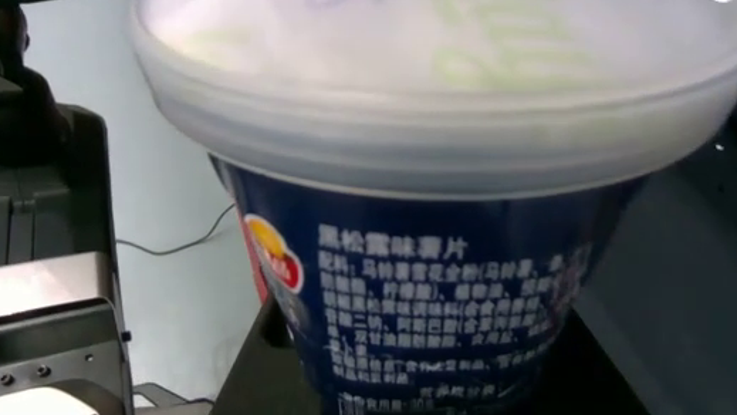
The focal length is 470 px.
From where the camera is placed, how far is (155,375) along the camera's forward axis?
1112 millimetres

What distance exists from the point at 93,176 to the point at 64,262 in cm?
10.9

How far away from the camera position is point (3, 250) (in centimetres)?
41.2

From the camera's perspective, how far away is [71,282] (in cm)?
40.4

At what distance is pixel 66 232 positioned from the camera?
44.1 centimetres

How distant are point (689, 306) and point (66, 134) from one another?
60.5 centimetres

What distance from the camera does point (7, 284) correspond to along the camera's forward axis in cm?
38.7

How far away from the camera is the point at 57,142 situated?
47.9 centimetres

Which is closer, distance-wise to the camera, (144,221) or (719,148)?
(719,148)

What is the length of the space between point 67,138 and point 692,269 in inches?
23.98

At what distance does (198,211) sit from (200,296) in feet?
0.943

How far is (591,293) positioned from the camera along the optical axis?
0.346 metres

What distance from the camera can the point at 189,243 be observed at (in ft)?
4.376

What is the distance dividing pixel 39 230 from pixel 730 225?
62.5 cm

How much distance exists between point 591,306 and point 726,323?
0.104 metres

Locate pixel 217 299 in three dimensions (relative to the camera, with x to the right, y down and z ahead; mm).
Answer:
(-409, 248, 1237)

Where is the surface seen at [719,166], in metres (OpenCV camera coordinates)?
(0.303, -0.035, 0.403)

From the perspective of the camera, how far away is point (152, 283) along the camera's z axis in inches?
49.63

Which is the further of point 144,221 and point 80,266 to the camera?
point 144,221

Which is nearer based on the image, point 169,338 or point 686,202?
point 686,202

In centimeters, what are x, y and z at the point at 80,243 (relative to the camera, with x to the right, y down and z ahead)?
(-27.6, 3.5, 43.6)
